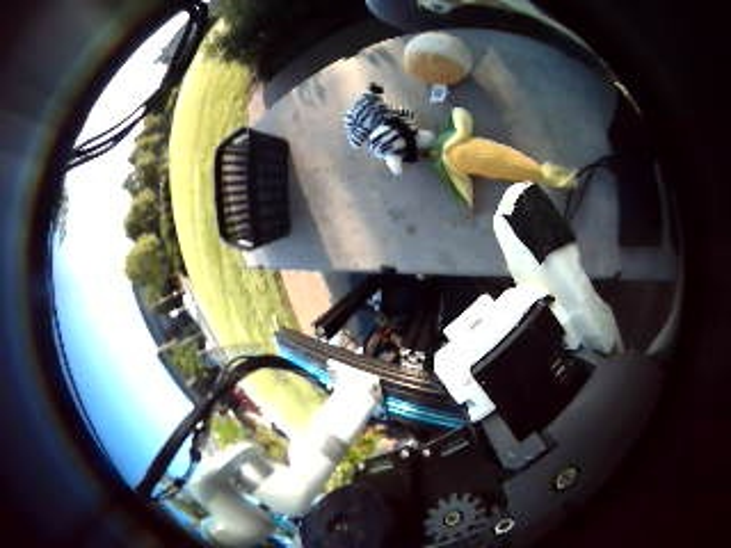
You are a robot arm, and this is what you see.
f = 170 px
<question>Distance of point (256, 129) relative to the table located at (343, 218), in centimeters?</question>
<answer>54.4 centimeters</answer>
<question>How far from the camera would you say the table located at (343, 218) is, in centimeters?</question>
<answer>43.5 centimeters</answer>
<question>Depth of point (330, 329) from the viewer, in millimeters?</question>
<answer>432 millimeters</answer>
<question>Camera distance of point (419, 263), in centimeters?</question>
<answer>39.3 centimeters</answer>
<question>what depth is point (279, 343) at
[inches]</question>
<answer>19.1 inches</answer>
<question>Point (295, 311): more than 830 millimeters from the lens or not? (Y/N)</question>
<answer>Y</answer>
